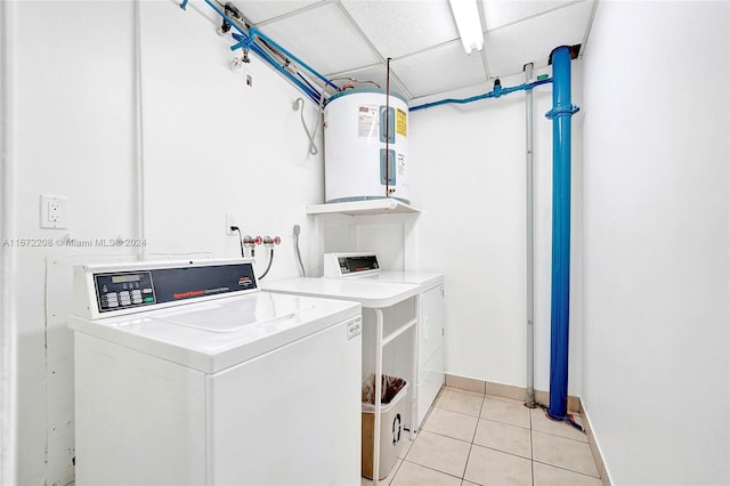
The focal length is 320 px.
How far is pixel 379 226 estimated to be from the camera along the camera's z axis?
2.84 meters

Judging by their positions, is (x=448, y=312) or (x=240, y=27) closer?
(x=240, y=27)

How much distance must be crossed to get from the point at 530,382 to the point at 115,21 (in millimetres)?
2993

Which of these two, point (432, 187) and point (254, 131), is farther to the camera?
point (432, 187)

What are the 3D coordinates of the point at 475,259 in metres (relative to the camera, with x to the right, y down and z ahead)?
(0.85, 0.13, 2.47)

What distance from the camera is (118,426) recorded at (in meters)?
0.88

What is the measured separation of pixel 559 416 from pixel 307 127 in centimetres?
260

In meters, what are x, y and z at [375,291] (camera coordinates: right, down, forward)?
(0.05, 0.25, 1.62)

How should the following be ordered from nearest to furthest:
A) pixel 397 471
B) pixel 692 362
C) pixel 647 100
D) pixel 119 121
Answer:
pixel 692 362 → pixel 647 100 → pixel 119 121 → pixel 397 471

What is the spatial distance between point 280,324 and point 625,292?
4.28 ft

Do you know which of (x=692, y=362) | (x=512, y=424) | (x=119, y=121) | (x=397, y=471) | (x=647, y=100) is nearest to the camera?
(x=692, y=362)

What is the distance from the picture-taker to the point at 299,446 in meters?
0.94

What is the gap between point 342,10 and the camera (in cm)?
170

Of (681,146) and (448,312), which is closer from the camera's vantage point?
(681,146)

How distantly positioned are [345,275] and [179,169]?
1.19 meters

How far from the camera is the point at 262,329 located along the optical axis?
2.96ft

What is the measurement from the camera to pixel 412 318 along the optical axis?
1.91 m

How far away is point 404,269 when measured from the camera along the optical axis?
2.74 metres

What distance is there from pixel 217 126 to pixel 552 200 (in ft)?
6.84

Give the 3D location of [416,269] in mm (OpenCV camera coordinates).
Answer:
(433, 224, 2674)

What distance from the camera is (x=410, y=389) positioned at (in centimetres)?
190

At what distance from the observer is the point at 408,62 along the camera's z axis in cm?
217

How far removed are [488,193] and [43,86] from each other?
7.96ft
